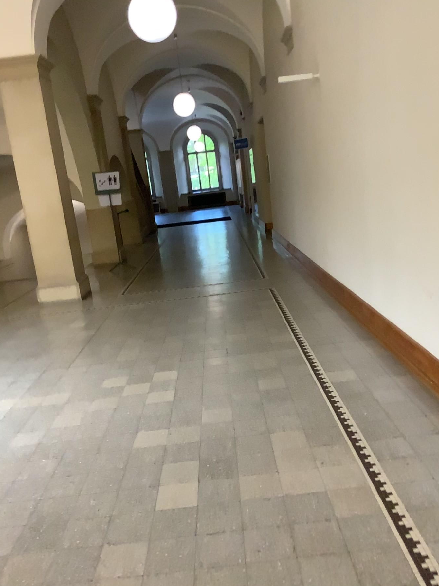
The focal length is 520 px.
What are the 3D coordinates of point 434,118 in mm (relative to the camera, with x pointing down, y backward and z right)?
(-959, -2860, 1185)

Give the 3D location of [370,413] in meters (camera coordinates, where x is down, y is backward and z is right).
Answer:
(0.72, -3.09, 0.90)

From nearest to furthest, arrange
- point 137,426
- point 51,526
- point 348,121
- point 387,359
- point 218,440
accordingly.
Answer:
point 51,526 → point 218,440 → point 137,426 → point 387,359 → point 348,121

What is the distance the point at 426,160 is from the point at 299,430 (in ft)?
5.69

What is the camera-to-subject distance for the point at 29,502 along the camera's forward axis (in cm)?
260

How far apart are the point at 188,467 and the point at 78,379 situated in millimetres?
1744

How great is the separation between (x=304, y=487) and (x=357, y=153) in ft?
9.39

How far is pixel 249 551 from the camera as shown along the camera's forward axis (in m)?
2.09

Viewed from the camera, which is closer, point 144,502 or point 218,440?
point 144,502

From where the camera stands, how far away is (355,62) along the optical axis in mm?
4098

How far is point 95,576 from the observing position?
6.73 ft

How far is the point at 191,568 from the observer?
2.03 meters

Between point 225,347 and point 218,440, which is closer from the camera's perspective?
point 218,440

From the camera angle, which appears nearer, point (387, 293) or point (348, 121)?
point (387, 293)

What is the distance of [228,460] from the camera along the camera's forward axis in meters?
2.78

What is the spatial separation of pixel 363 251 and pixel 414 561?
292 cm

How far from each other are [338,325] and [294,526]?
9.30 feet

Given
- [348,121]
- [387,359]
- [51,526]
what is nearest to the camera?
[51,526]

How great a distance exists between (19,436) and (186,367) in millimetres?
1377

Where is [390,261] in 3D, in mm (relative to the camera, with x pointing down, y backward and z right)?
(-232, -3832, 1258)

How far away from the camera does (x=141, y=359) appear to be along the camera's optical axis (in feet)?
14.7

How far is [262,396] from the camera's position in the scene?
352 centimetres

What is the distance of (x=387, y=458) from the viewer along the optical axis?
2.61 metres
